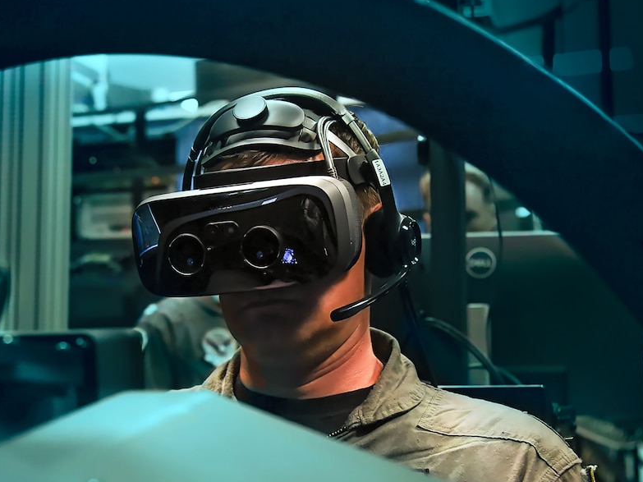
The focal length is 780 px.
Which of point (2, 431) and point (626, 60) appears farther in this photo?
point (626, 60)

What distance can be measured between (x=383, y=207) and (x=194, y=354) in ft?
2.86

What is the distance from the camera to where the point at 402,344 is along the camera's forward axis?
123 cm

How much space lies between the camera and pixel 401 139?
1323 millimetres

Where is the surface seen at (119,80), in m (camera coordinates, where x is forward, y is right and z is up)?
(1.95, -0.48, 0.39)

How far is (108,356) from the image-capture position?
3.45 ft

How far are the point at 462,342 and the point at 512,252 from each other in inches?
8.3

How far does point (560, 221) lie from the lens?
1.09 ft

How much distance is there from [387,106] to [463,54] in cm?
4

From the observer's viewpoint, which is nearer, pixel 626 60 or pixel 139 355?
pixel 626 60

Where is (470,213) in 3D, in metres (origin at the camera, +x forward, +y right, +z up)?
(1.48, 0.28, 0.05)

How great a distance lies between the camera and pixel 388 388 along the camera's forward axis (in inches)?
42.2

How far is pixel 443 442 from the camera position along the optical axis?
1027mm

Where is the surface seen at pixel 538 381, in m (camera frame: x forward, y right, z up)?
(1.34, 0.38, -0.25)

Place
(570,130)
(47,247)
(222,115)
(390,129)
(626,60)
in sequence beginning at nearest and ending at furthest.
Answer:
(570,130) → (626,60) → (222,115) → (390,129) → (47,247)

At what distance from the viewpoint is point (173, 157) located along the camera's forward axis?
79.4 inches

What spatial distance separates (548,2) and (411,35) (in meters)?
0.74

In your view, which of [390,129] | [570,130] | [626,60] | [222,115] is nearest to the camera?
[570,130]

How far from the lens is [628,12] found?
87cm

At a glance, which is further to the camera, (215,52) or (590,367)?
(590,367)

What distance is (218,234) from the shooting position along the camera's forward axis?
0.74 meters

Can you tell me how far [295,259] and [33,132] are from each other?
1366 millimetres

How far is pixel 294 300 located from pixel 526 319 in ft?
2.08
